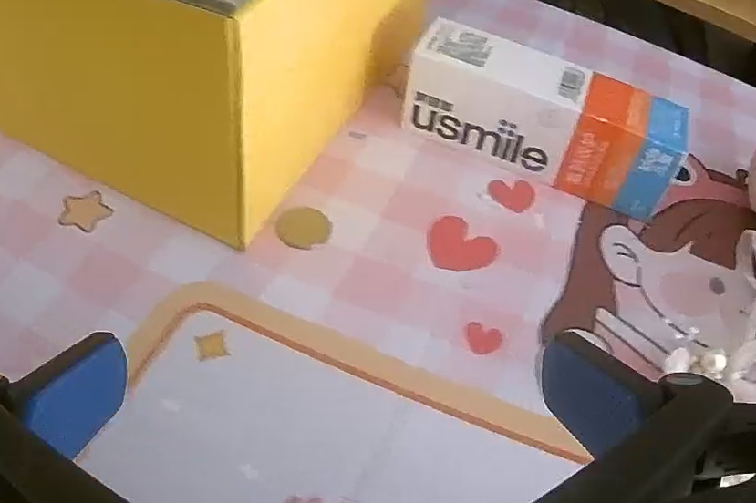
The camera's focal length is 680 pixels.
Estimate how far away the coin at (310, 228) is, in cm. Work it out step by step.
True size ≈ 2.7 cm
Endpoints: (274, 228), (332, 228)
Apparent size = 332 − 274 = 58 px
Depth = focal length × true size / apparent size = 680 × 2.7 / 58 = 31.7 cm
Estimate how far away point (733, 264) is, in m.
0.320
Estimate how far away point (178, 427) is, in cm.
24.2
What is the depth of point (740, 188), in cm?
36.5
